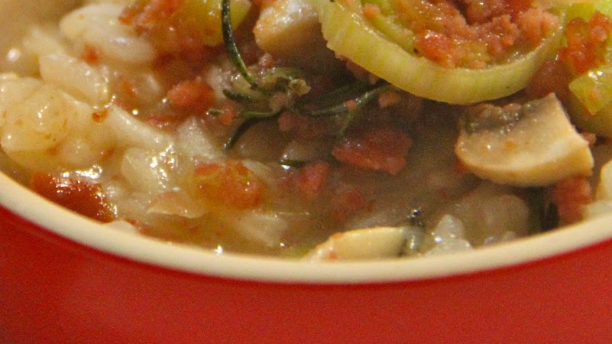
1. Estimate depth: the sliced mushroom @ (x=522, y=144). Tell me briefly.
About 181 mm from the camera.
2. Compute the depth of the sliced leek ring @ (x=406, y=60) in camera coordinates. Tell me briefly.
Maybe 182 mm.
